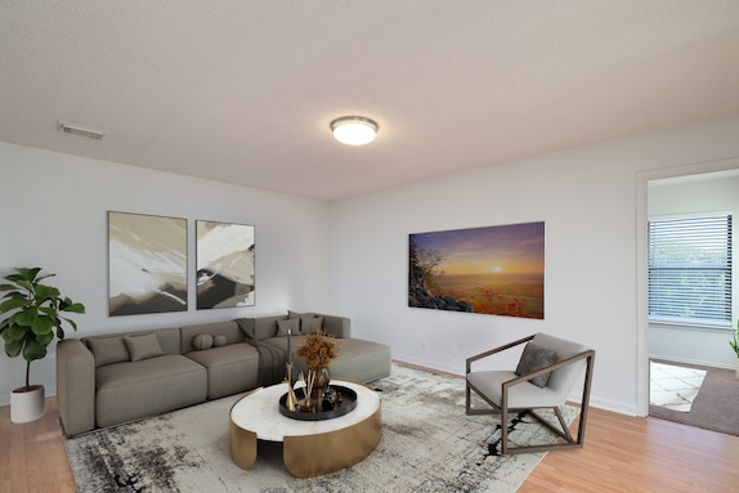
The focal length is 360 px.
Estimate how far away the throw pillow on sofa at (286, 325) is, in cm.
498.0
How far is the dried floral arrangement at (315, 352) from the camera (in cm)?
268.9
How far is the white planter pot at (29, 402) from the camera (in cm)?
311.9
